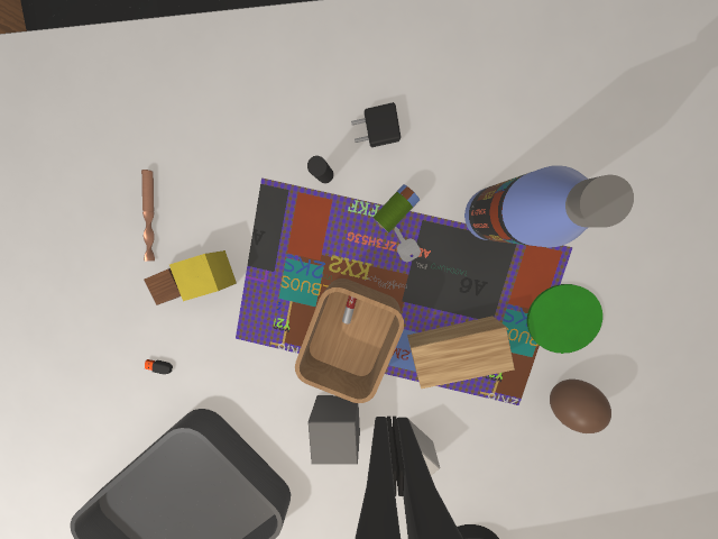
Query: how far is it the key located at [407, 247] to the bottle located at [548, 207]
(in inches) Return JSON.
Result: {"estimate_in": 6.4}
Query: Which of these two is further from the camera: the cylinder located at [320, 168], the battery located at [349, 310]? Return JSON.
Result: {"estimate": "battery"}
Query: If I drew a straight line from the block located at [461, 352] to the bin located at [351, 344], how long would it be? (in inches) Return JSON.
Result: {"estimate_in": 5.1}
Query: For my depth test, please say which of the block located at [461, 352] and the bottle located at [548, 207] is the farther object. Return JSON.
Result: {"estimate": "block"}
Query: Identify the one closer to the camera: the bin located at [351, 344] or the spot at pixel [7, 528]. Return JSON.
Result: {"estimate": "bin located at [351, 344]"}
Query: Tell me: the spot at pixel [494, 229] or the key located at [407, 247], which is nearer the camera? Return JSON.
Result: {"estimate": "spot at pixel [494, 229]"}
